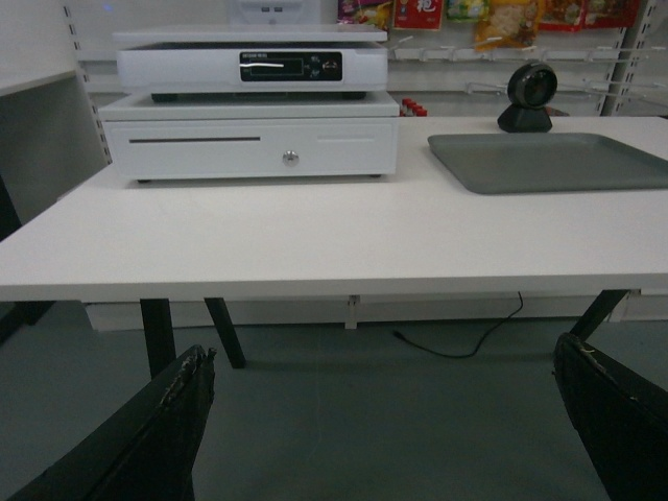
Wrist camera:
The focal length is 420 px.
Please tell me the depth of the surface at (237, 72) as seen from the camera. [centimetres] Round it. 56 centimetres.
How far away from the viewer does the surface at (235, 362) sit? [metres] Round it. 1.30 metres.
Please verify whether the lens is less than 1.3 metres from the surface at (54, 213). Yes.
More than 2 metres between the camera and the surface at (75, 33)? No.
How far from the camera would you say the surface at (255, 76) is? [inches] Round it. 22 inches.
